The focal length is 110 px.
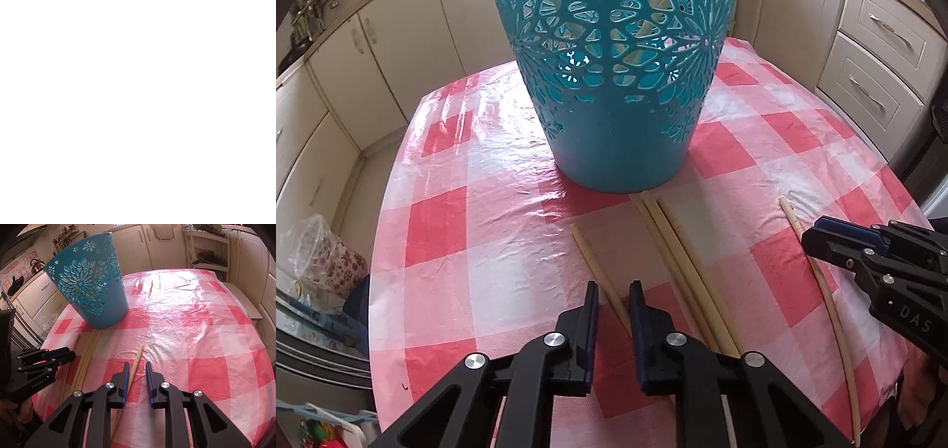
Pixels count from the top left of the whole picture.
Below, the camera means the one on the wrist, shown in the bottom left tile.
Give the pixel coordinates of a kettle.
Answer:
[36, 267]

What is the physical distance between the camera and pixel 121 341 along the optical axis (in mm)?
168

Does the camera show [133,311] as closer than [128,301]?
Yes

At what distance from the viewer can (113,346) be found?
0.165m

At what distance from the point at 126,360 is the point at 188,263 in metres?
1.108

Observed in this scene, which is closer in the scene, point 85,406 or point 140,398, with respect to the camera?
point 85,406

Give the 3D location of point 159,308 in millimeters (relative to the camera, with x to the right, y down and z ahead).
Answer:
(41, -59, 193)

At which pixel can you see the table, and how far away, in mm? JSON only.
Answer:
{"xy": [190, 320], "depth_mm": 157}

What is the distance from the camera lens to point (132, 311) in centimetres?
20.7

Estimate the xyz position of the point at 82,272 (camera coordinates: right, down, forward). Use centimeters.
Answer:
(-7.3, -8.7, 10.4)

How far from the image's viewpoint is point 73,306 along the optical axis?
15.3 centimetres

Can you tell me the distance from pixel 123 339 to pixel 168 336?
0.232ft

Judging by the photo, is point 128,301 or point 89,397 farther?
point 128,301

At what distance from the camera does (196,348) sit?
126 mm

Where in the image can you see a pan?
(210, 258)

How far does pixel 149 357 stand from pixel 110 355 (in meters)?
0.058

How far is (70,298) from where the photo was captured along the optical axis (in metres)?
0.136

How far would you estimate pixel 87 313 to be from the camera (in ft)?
0.535

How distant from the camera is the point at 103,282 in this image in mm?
132

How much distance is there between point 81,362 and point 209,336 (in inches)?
8.17

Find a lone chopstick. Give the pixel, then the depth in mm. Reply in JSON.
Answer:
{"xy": [136, 362], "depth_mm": 139}
